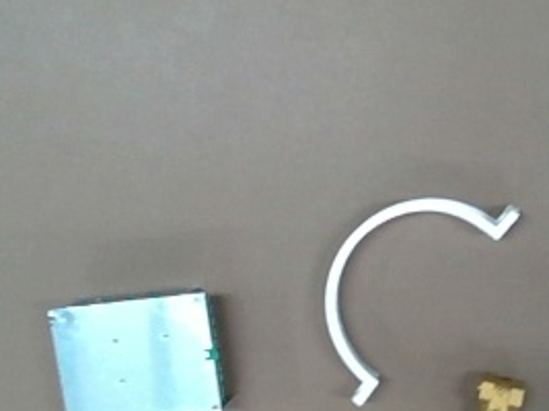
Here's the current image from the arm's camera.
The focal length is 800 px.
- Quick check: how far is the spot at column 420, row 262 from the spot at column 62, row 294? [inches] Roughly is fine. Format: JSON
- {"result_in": 12}
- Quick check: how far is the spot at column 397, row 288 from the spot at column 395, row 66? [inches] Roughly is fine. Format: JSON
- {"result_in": 7}
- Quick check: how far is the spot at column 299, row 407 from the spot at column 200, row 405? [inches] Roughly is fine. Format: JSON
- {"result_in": 3}
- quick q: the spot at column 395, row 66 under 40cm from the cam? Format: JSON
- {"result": false}
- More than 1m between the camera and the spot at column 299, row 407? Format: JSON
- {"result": false}
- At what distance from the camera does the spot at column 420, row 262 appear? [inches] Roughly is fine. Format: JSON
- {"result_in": 25}
